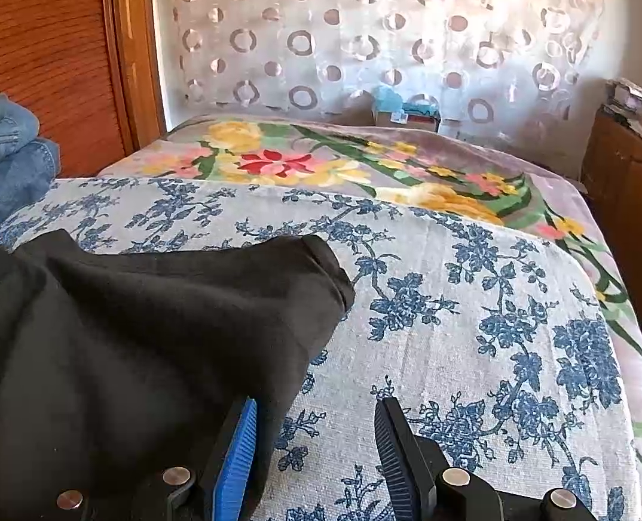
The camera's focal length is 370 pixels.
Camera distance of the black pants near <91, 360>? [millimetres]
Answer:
140 mm.
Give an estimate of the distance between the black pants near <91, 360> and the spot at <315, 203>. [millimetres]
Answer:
186 mm.
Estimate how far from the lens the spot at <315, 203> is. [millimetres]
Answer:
275 mm.
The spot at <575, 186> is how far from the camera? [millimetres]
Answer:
1545 mm.
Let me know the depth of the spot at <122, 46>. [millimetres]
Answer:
1004 mm.
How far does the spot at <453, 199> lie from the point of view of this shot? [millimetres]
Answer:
892 mm.
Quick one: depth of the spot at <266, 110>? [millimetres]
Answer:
1963 mm.
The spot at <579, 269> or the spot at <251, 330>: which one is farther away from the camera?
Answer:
The spot at <579, 269>.
